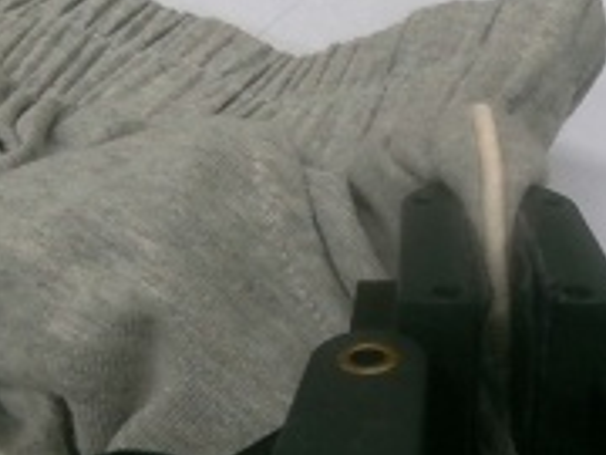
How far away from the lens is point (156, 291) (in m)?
0.123

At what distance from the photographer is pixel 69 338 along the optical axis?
121mm

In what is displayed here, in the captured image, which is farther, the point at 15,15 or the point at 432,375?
the point at 15,15

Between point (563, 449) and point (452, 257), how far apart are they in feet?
0.082

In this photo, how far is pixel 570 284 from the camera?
0.252 ft

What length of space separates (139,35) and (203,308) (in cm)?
12.0

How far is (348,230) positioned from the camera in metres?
0.132

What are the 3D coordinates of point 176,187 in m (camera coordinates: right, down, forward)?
(-0.022, -0.007, 0.137)

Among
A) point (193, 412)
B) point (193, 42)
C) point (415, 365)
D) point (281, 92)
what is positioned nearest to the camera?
point (415, 365)

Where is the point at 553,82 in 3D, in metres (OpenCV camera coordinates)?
(0.046, -0.026, 0.128)

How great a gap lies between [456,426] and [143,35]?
171 millimetres

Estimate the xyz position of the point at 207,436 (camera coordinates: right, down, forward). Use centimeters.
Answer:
(-1.3, 3.1, 11.1)

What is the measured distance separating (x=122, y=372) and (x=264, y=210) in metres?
0.036

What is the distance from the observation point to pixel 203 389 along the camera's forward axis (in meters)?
0.116

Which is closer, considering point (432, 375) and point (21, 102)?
point (432, 375)

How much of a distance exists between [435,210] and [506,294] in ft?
0.049

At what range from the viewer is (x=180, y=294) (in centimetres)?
12.3

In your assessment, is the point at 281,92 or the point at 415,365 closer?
the point at 415,365

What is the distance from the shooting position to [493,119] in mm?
113

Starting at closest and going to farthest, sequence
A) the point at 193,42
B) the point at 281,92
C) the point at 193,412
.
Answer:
the point at 193,412
the point at 281,92
the point at 193,42

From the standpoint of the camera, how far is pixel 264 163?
0.464 ft

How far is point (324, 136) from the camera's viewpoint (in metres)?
0.154

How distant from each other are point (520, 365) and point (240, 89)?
0.423 ft
